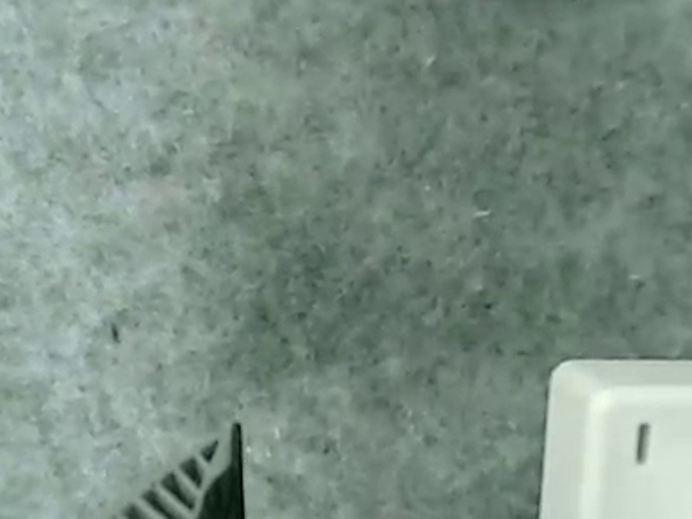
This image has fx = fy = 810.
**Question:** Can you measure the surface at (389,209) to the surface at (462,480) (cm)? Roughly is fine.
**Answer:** Around 5 cm.

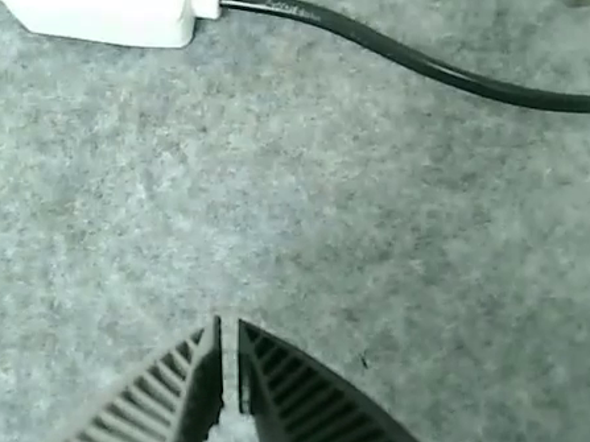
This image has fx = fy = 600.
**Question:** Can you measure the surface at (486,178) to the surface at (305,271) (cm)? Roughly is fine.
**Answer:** Around 5 cm.

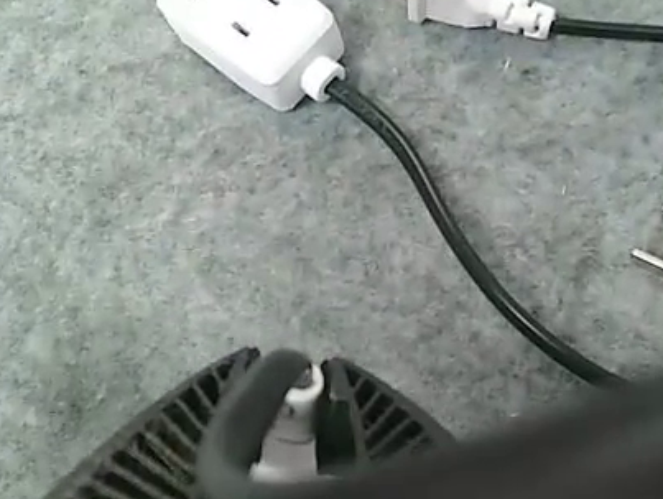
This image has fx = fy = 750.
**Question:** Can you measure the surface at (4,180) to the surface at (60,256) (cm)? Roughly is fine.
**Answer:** Around 4 cm.

